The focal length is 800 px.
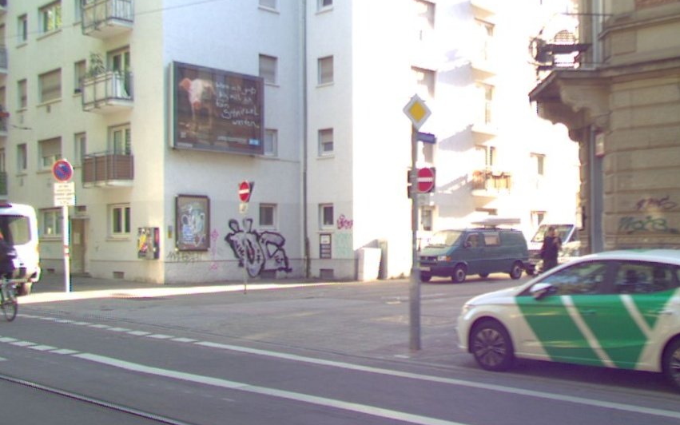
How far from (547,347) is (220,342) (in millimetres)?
5679

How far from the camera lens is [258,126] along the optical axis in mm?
29444

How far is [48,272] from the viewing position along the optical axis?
111ft

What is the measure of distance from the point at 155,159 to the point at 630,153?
17.3 metres

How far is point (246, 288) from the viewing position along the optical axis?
26.8m

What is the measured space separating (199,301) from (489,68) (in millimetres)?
17942

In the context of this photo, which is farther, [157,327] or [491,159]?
[491,159]

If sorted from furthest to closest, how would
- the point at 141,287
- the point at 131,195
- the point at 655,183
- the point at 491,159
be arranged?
1. the point at 491,159
2. the point at 131,195
3. the point at 141,287
4. the point at 655,183

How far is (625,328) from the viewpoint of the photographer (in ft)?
27.3

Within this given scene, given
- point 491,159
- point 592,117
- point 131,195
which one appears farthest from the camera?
point 491,159

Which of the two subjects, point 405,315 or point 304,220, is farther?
point 304,220

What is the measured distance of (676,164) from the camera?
552 inches

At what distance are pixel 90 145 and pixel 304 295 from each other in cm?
1214

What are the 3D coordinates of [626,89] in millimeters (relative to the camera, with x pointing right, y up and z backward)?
(5491, 2305, -14823)

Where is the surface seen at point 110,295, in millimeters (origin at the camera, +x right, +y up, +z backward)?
(-6608, -2367, -24034)

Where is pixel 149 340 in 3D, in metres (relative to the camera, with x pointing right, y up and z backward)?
(-3.00, -1.99, -13.05)

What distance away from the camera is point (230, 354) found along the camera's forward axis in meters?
11.3

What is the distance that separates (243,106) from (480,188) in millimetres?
10671

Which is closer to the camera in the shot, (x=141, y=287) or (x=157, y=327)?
(x=157, y=327)

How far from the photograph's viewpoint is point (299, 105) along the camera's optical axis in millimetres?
31294

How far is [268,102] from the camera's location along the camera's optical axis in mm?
30316

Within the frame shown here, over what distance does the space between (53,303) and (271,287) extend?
7646mm

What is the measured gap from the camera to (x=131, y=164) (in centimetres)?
2864
